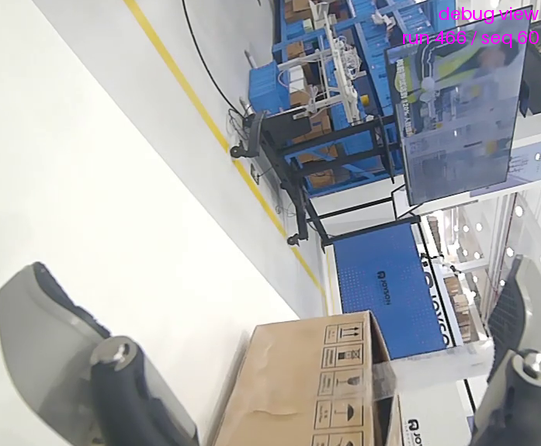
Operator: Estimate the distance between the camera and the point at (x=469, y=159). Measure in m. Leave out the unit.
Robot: 2.64
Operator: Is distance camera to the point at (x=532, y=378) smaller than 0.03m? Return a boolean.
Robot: False
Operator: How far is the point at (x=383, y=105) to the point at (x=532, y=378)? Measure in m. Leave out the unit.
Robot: 3.11
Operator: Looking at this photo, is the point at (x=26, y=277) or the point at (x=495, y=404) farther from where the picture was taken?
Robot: point at (x=26, y=277)
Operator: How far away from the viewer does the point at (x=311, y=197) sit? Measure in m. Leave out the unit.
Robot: 3.75
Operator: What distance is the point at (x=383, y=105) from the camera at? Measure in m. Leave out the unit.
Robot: 2.90
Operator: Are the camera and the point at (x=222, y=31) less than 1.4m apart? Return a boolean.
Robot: False
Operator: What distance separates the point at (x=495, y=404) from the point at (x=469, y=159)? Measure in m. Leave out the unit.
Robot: 3.00
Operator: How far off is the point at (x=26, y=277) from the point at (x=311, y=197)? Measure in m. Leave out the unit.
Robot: 3.69
